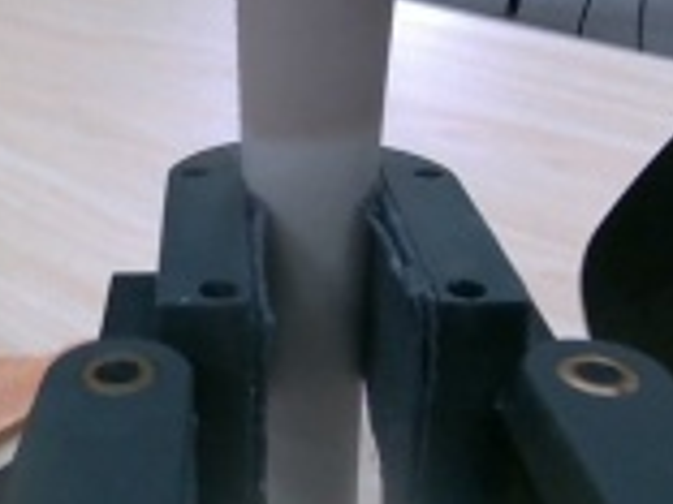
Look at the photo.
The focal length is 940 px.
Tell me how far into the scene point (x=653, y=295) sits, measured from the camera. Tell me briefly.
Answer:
About 17.9 cm from the camera.
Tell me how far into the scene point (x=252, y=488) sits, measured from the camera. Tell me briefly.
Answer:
About 7.5 cm from the camera.
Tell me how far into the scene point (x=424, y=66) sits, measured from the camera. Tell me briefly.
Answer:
About 47.2 cm from the camera.
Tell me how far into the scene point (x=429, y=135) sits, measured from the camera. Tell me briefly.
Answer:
About 42.5 cm from the camera.
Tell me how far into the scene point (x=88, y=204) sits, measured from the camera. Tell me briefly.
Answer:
About 38.7 cm from the camera.
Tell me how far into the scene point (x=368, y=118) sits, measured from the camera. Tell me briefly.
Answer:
About 8.3 cm from the camera.
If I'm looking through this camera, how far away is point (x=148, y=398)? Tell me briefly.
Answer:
About 6.2 cm.
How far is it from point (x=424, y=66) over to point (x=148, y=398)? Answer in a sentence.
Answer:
My estimate is 42.6 cm.
